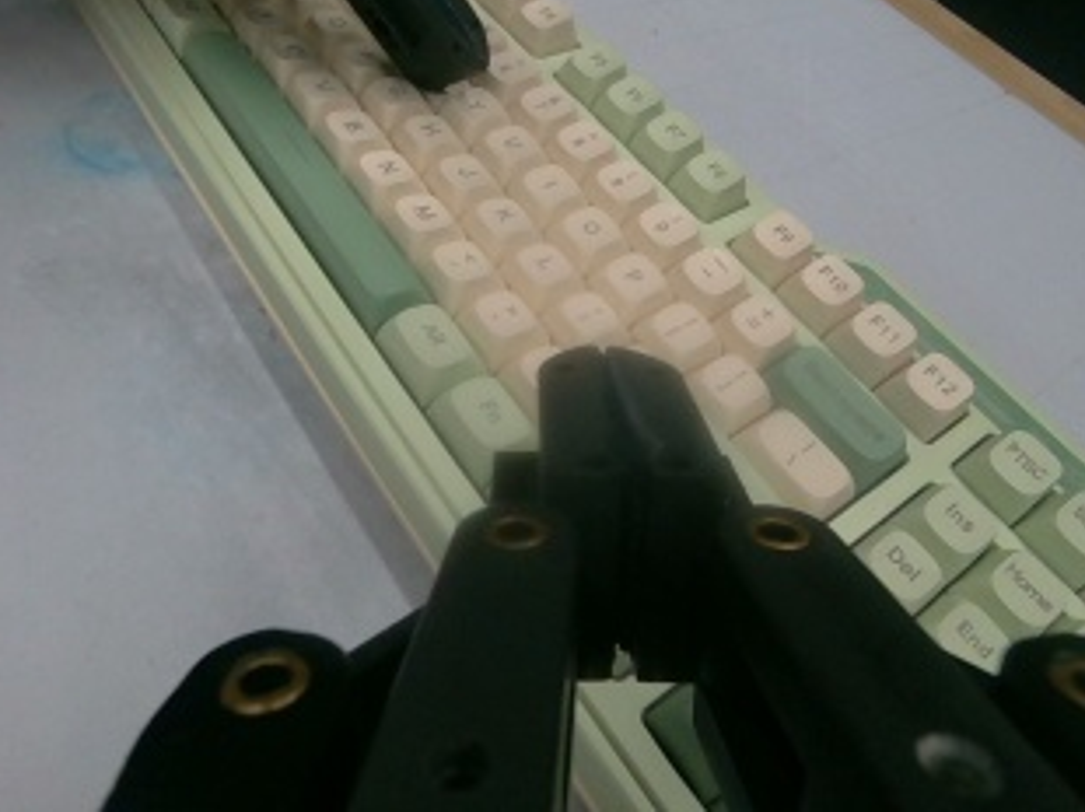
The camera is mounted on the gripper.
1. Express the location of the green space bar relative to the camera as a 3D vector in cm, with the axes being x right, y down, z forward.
(-4.2, -3.1, 18.3)
